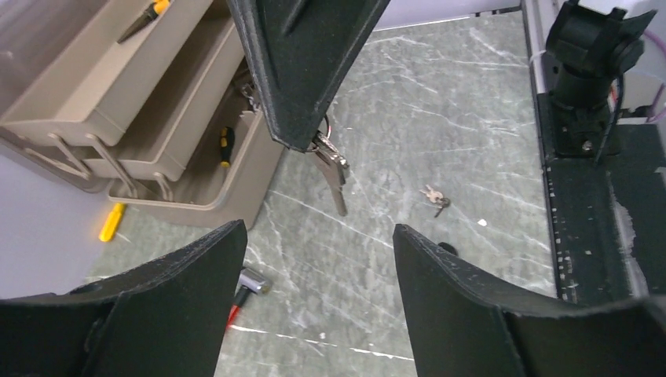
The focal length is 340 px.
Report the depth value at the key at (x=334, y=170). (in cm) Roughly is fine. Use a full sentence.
The key at (x=334, y=170) lies at roughly 12 centimeters from the camera.

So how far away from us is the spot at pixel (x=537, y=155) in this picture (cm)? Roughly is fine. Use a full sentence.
In this image, the depth of the spot at pixel (x=537, y=155) is roughly 45 centimeters.

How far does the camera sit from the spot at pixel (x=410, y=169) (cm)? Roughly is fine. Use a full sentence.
The camera is separated from the spot at pixel (x=410, y=169) by 50 centimeters.

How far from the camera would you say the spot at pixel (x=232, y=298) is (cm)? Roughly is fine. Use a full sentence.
The distance from the camera to the spot at pixel (x=232, y=298) is 13 centimeters.

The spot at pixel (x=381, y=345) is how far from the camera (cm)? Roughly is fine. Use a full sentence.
The spot at pixel (x=381, y=345) appears at a camera distance of 39 centimeters.

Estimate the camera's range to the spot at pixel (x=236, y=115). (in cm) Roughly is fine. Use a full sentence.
The camera is separated from the spot at pixel (x=236, y=115) by 66 centimeters.

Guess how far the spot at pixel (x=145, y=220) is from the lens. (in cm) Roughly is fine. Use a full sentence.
The depth at the spot at pixel (x=145, y=220) is 61 centimeters.

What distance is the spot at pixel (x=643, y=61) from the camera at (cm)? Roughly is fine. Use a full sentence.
From the viewpoint of this photo, the spot at pixel (x=643, y=61) is 47 centimeters away.

